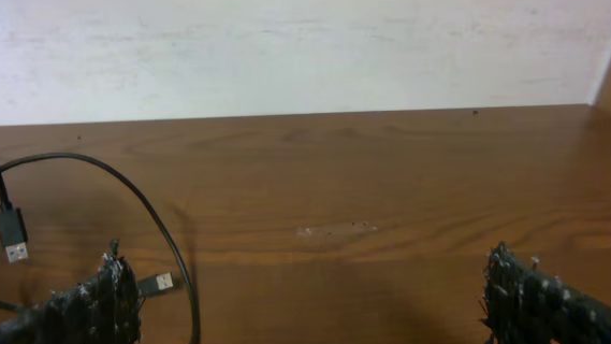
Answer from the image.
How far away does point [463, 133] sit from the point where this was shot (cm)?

53.3 centimetres

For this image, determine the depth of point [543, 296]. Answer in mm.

73 millimetres

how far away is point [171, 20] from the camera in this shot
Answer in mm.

525 millimetres

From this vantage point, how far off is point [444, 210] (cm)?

38.0 centimetres

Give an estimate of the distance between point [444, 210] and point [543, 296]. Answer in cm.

32.4 centimetres

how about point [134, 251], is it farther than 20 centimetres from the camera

yes

